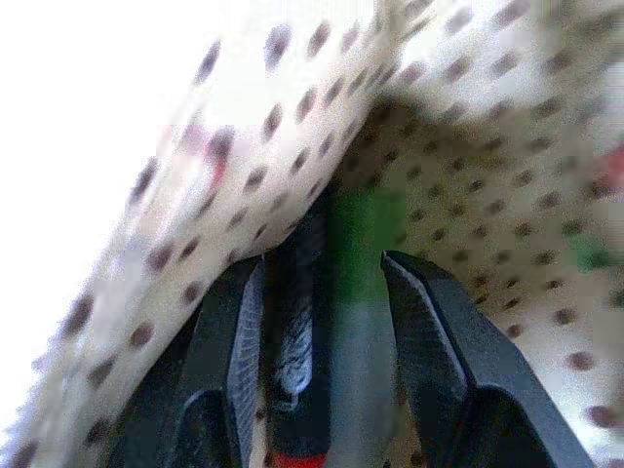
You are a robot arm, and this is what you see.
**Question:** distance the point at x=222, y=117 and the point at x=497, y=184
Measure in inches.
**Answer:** 3.2 inches.

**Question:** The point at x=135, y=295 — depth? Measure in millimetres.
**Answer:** 62 millimetres.

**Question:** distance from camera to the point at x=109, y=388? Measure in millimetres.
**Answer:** 63 millimetres.

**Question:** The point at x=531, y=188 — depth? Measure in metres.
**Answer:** 0.101 metres.

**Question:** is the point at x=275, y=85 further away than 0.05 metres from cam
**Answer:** Yes.

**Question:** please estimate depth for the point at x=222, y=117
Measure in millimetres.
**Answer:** 62 millimetres.

